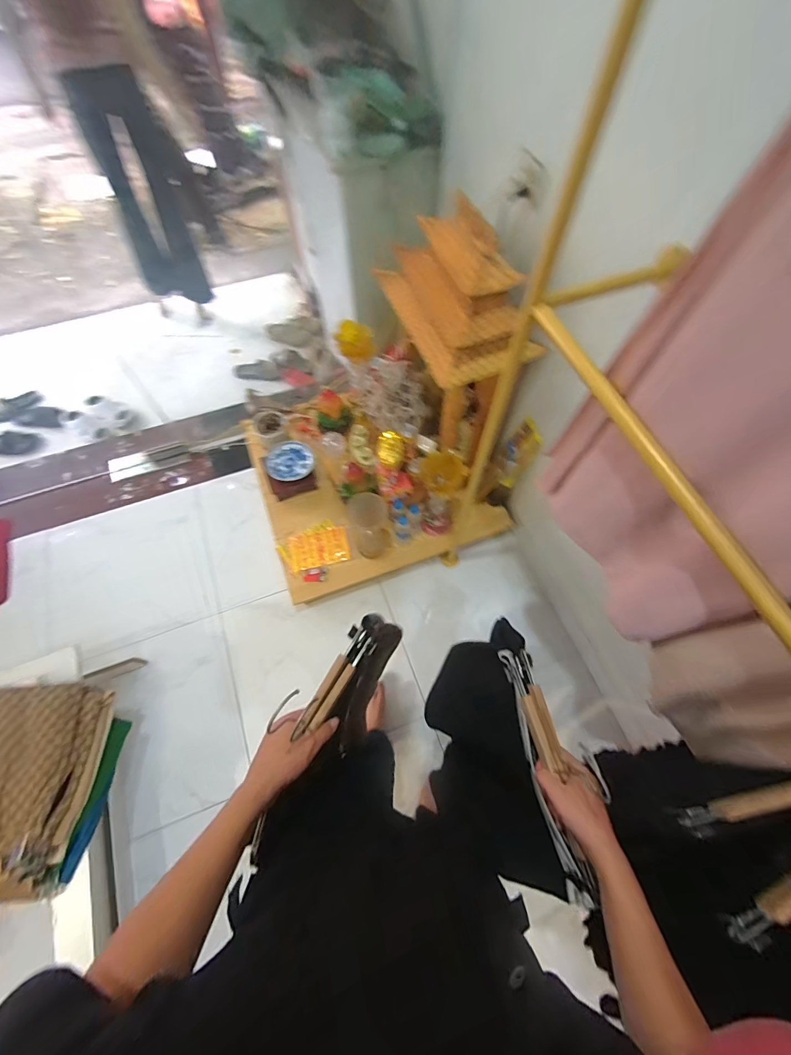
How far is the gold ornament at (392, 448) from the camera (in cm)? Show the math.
Edges: (390, 430), (390, 468)
Actual size ≈ 12.5 cm
Apparent size = 468 - 430 = 38 px
Focal length ≈ 410 px
Depth = focal length × actual size / apparent size = 410 × 12.5 / 38 = 134.9 cm
